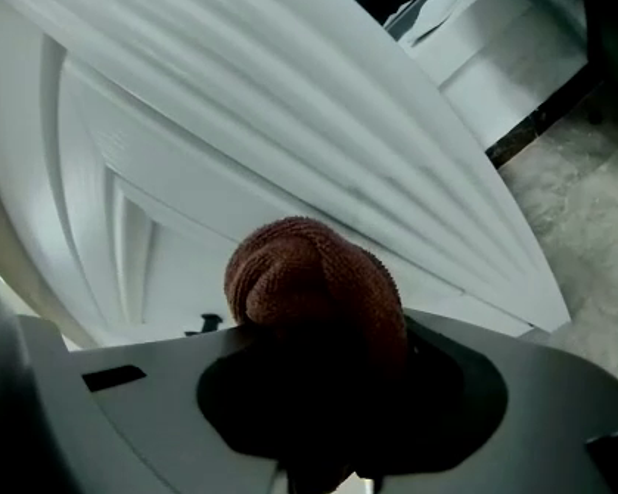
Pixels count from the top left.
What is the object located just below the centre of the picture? A bunched reddish-brown cloth
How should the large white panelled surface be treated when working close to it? Any contact should be gentle, and hard parts should be kept from scraping its white finish.
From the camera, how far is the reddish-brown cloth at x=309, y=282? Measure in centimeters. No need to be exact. 9 centimetres.
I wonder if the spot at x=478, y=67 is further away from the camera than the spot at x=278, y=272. Yes.
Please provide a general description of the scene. A bunched reddish-brown cloth with a ribbed texture appears at the gripper, whose grey and black parts fill the lower portion of the view. Behind it is a large white surface with raised, door-like panels. A grey floor and a white structure with a dark base are visible on the right.
